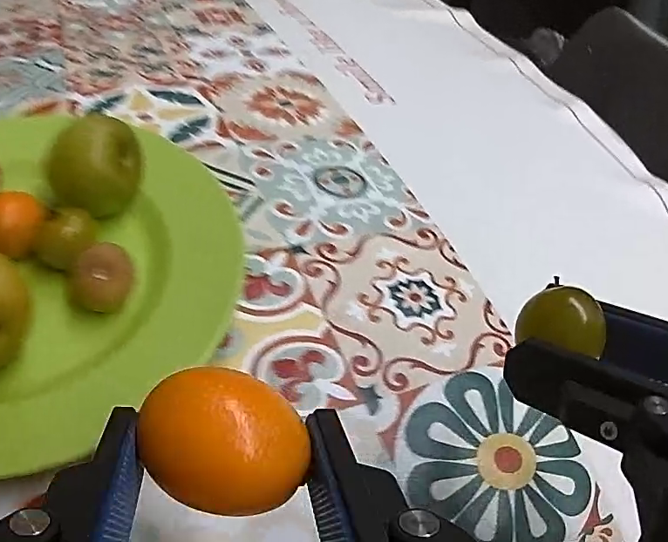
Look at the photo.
Estimate the distance from the camera to the spot at x=573, y=466.
A: 5.7 in
B: 8.7 in
B
How long would a straight line from the spot at x=328, y=368 to the spot at x=573, y=466 be?
A: 2.3 in
B: 4.9 in
B
Checking: how far is the spot at x=181, y=43 from the spot at x=564, y=235?
A: 19.4 in
B: 13.5 in
B
Depth of the spot at x=378, y=365 from the viewer?
A: 19.4 in
B: 9.2 in
C: 2.1 in
D: 4.4 in
B
What's the z-distance of the spot at x=564, y=235 from the camera?
A: 5.4 in
B: 3.4 in
C: 8.5 in
D: 13.4 in
D
Checking: how far is the spot at x=328, y=368 from my camera right now?
A: 3.3 in
B: 5.4 in
C: 9.0 in
C
need distance the spot at x=378, y=365 to the spot at x=366, y=81
A: 6.0 in
B: 11.0 in
B
From where this photo was taken, how far away is the spot at x=274, y=305?
A: 17.4 in
B: 56.2 in
C: 31.2 in
D: 9.7 in
D
